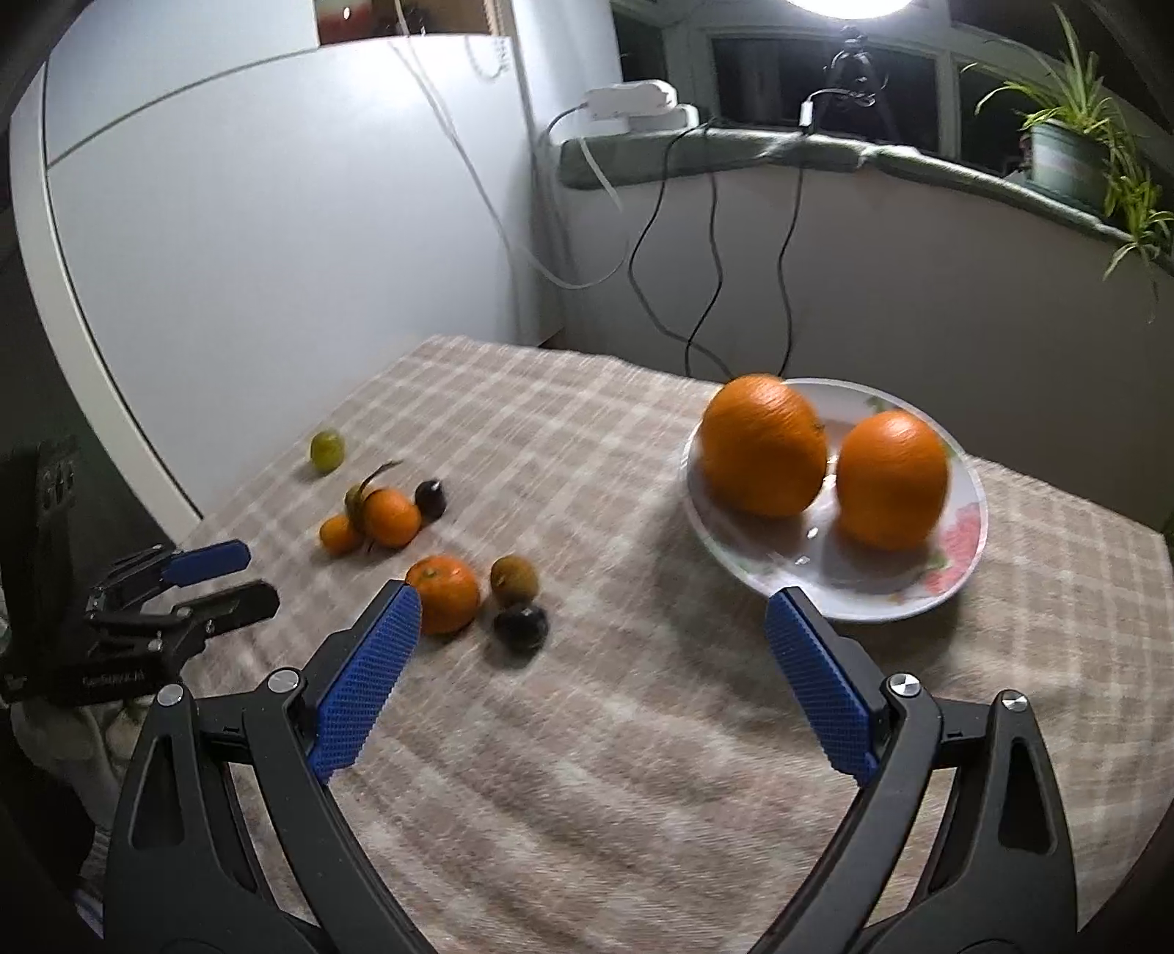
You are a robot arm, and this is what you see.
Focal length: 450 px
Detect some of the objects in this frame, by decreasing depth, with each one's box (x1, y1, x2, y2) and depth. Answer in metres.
- white power strip: [584, 80, 678, 120]; 0.448 m
- orange: [319, 514, 364, 557]; 0.257 m
- orange: [362, 488, 422, 549]; 0.253 m
- brown round fruit: [489, 554, 539, 608]; 0.211 m
- orange: [406, 555, 481, 636]; 0.201 m
- white floral plate: [680, 379, 988, 622]; 0.194 m
- orange: [699, 374, 828, 517]; 0.194 m
- orange: [836, 410, 949, 550]; 0.172 m

